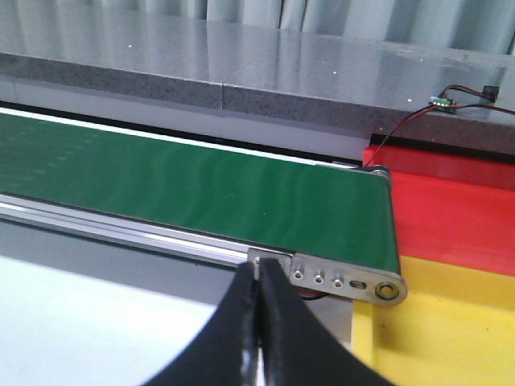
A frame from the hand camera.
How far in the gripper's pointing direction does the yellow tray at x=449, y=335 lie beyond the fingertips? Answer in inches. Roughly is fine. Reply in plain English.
The along-axis distance from the fingertips to the yellow tray at x=449, y=335 works out to 6 in.
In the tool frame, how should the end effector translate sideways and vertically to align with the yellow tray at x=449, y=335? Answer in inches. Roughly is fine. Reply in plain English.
The in-plane displacement from the gripper axis to the yellow tray at x=449, y=335 amounts to 6 in right and 6 in down.
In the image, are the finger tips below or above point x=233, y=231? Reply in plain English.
The finger tips appear below point x=233, y=231 in the image.
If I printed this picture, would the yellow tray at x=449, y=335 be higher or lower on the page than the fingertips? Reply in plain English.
In the picture, the yellow tray at x=449, y=335 appears lower than the fingertips.
